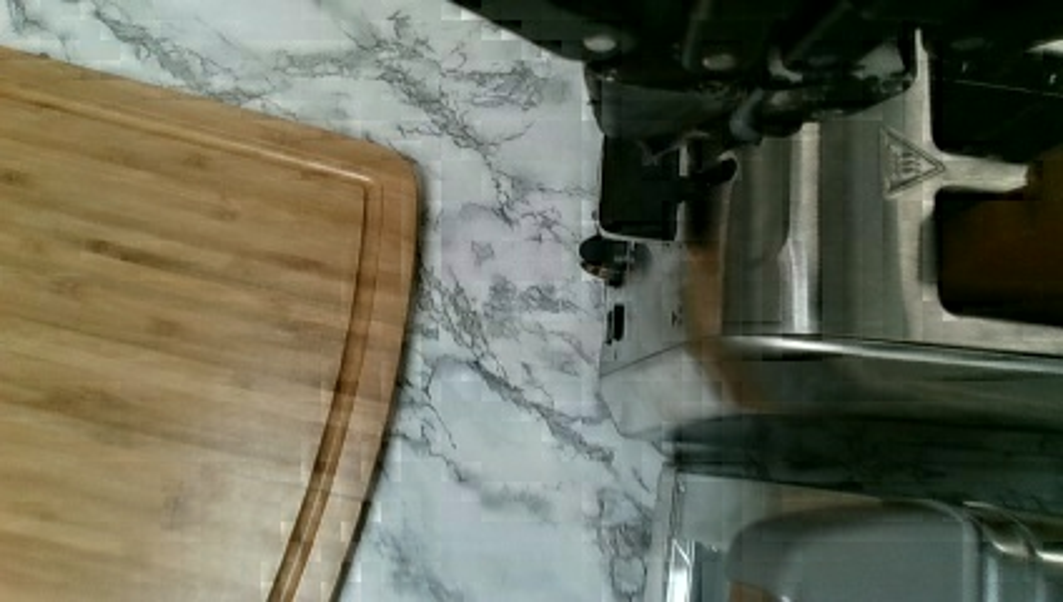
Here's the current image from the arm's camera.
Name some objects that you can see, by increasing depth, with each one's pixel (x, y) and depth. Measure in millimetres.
1. stainless steel toaster: [808, 284]; 229 mm
2. wooden cutting board: [204, 302]; 362 mm

